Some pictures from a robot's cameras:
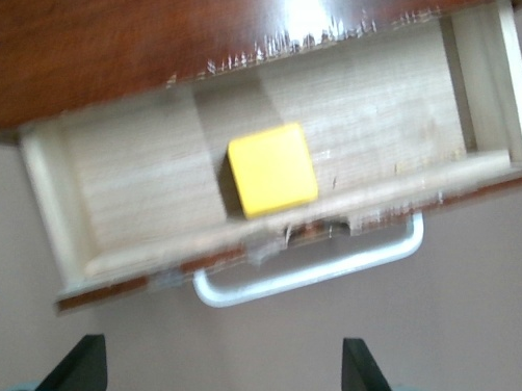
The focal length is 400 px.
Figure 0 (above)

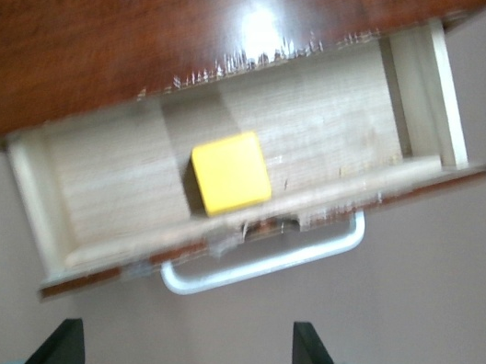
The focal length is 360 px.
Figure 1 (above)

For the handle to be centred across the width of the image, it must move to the left.
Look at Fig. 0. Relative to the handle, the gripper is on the left.
